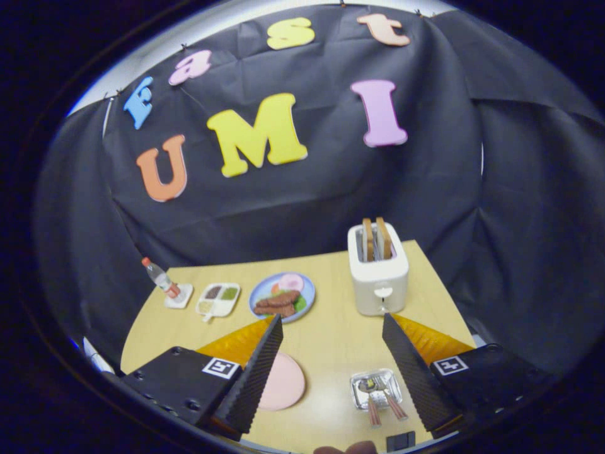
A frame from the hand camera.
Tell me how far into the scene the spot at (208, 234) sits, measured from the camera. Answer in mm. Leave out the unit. 825
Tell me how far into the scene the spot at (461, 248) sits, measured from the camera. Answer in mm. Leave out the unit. 727
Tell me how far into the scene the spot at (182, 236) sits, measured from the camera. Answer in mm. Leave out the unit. 831
